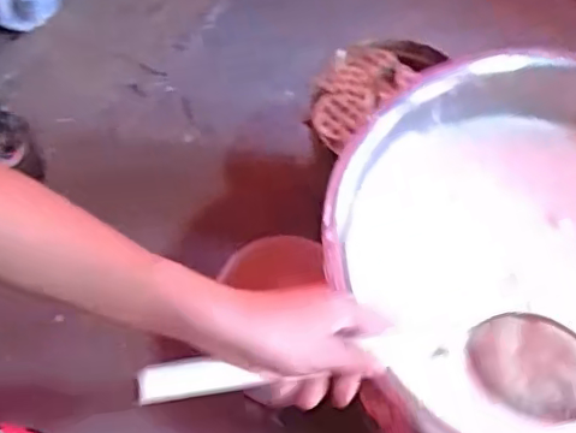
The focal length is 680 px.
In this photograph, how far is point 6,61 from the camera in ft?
5.379

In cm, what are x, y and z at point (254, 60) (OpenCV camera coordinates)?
(-8.8, -40.5, 174.5)

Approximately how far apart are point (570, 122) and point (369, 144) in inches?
10.20

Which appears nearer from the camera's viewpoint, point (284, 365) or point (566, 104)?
point (284, 365)

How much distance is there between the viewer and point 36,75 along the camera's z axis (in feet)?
5.415

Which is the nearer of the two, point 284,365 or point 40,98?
point 284,365

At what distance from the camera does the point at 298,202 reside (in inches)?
62.81

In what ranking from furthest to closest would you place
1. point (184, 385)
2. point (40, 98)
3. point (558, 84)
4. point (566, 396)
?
point (40, 98) → point (558, 84) → point (566, 396) → point (184, 385)

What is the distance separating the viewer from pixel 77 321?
137.6 cm

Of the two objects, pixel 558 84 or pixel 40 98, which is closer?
pixel 558 84

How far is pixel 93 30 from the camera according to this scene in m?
1.746

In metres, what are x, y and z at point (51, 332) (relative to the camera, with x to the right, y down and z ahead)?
(-0.476, 0.232, 1.373)

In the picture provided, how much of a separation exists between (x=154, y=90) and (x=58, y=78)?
9.34 inches

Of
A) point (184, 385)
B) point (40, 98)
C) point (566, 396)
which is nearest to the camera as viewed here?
point (184, 385)

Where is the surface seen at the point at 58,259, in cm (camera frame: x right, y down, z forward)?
(-13.5, 2.5, 39.8)

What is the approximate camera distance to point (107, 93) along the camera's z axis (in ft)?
5.542

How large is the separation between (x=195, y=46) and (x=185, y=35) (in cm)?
4.1

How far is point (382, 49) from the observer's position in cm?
126.5

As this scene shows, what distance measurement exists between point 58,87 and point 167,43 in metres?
0.303

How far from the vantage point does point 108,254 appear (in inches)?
15.73

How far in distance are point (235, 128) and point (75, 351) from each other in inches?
26.50

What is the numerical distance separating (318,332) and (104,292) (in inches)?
5.34

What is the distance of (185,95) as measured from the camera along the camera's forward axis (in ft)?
5.648
